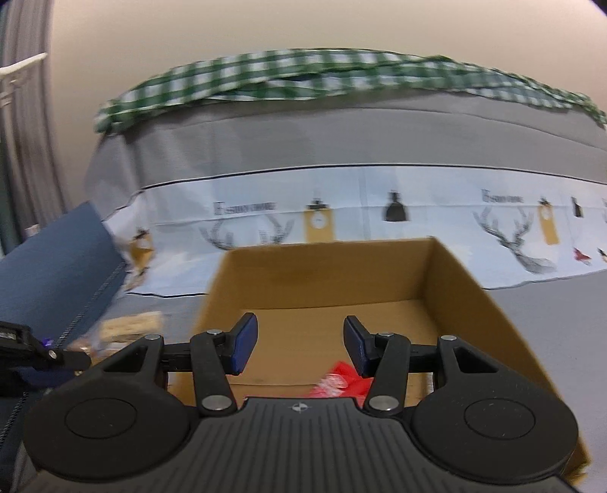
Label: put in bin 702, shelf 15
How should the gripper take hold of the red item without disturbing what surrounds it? Reach in through the open top and pinch it gently, keeping clear of the cardboard sides.
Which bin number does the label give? Bin 702
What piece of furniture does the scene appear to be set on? A cloth-covered sofa
Report the depth value at the point at (x=349, y=210). Answer in cm. 58.4
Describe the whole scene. A black two-fingered gripper faces an open cardboard box with a bright red item inside, on what looks like a covered sofa. Behind it are a white cover printed with deer and lanterns and a green and white checked cloth draped along the top. A blue cushion and a few small items are on the left.
